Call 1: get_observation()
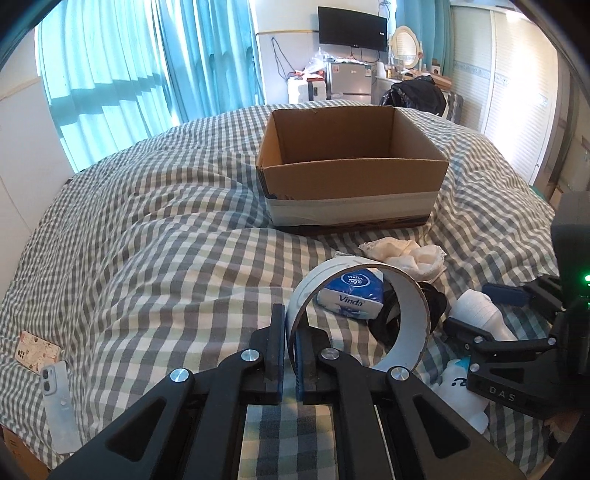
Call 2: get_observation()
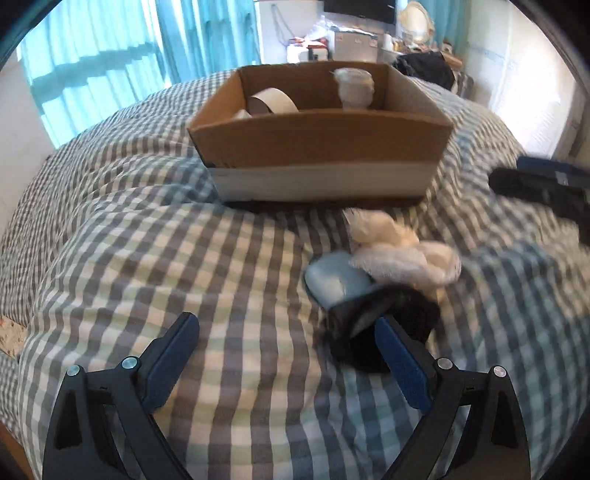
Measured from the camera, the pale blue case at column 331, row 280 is 17.0 cm away.
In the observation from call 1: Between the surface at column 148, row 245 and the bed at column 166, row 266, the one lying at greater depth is the surface at column 148, row 245.
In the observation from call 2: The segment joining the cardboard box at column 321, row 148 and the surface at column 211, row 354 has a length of 15.5 cm.
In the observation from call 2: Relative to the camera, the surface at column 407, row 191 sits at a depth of 19.5 cm.
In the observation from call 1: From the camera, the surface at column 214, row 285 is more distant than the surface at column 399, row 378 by 9.7 cm.
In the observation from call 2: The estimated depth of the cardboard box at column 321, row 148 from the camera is 15.7 cm.
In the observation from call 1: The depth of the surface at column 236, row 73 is 168.3 cm.
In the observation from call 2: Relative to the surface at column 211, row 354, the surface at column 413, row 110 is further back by 8.4 cm.
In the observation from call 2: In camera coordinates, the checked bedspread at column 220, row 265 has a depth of 15.3 cm.
